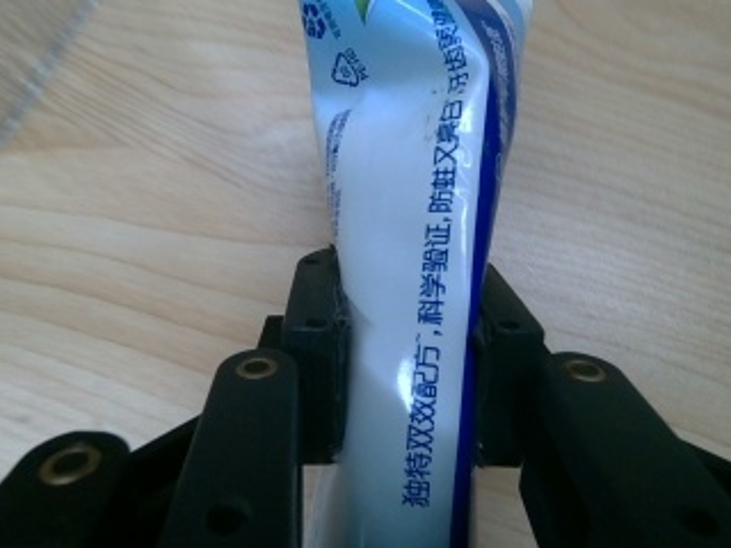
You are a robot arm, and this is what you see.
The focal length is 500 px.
Point to the white-and-blue printed toothpaste tube, then give the depth in m.
Answer:
column 416, row 206, 0.077 m
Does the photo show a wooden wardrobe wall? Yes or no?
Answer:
no
